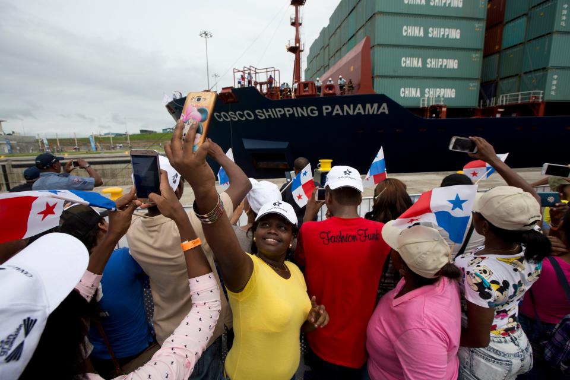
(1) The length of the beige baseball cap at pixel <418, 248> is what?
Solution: 22.1 centimetres
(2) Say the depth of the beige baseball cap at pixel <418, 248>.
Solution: 97.3 centimetres
